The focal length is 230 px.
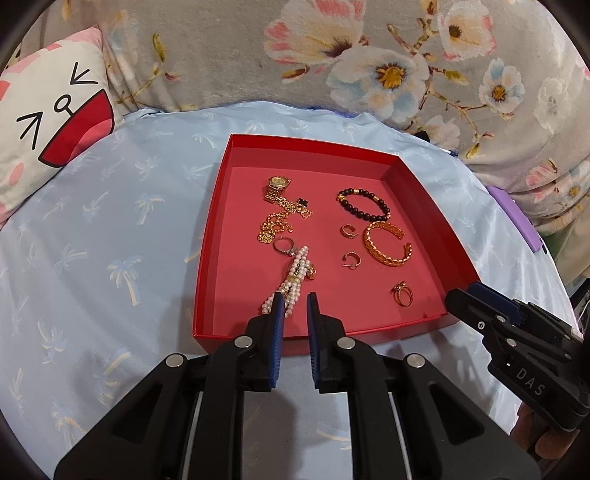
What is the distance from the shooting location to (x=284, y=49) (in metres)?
0.317

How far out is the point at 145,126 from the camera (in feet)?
1.025

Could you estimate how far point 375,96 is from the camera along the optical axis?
0.402 m

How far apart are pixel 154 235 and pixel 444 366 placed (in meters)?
0.305

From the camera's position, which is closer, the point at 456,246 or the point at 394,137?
the point at 456,246

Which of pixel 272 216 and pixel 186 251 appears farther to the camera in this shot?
pixel 272 216

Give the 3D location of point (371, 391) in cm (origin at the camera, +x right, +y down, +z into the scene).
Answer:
(2.2, 4.5, 5.4)

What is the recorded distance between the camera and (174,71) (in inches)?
12.61

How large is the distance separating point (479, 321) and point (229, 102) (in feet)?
1.756

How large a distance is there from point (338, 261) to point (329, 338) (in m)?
0.136

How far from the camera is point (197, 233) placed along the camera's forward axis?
8.14 inches

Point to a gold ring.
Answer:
(402, 294)

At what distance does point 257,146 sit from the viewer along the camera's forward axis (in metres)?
0.280

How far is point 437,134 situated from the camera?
1.504 ft

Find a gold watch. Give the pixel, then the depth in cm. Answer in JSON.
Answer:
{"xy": [277, 187], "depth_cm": 25.8}

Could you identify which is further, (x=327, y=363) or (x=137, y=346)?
(x=137, y=346)

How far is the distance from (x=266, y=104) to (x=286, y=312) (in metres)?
0.420

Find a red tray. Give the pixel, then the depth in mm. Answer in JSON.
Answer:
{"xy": [424, 192], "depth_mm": 253}

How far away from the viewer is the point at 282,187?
26.0 centimetres

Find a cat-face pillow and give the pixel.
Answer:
(44,129)

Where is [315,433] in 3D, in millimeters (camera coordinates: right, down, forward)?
(14, 129, 110)
